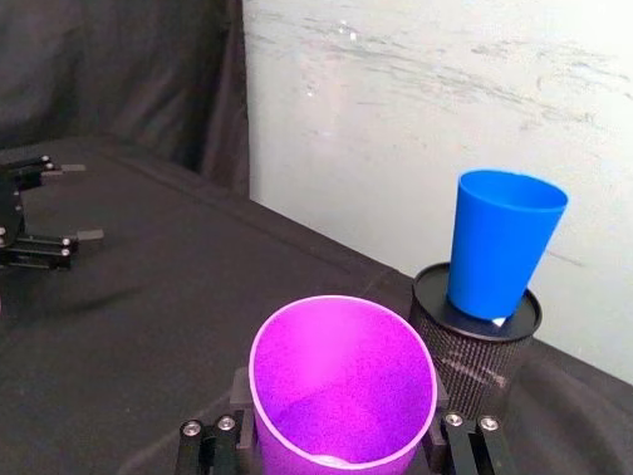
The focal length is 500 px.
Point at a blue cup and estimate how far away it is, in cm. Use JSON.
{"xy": [508, 211], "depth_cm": 27.2}
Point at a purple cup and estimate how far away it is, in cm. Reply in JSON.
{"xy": [327, 338], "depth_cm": 16.6}
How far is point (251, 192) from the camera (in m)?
1.112
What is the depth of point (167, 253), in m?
0.535
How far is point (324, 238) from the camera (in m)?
0.585
